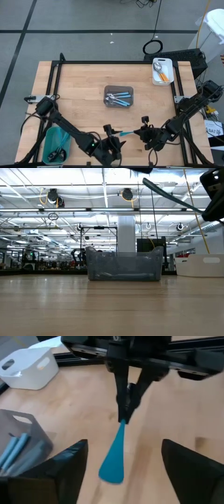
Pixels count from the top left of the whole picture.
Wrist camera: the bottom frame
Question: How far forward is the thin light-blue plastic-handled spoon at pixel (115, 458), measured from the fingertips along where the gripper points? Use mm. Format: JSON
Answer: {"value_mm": 12}

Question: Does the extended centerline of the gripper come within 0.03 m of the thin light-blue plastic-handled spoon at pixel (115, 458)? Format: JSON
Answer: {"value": true}

